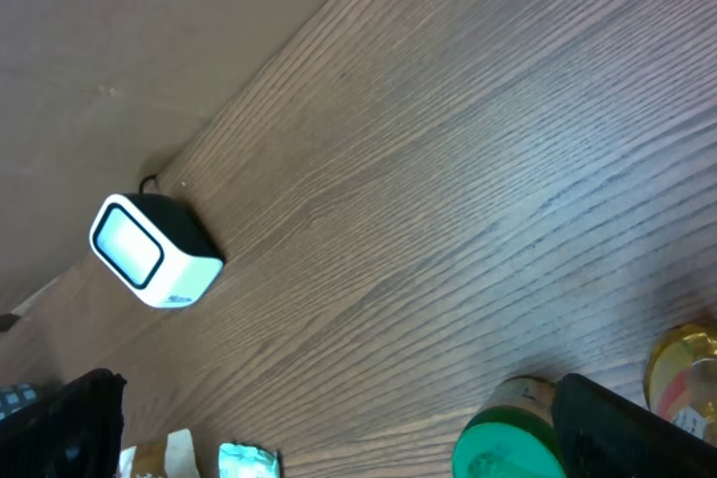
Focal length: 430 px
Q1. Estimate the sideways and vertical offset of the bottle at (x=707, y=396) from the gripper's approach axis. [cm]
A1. 16.6 cm right, then 7.8 cm down

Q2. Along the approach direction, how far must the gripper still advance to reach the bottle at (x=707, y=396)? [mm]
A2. ~79 mm

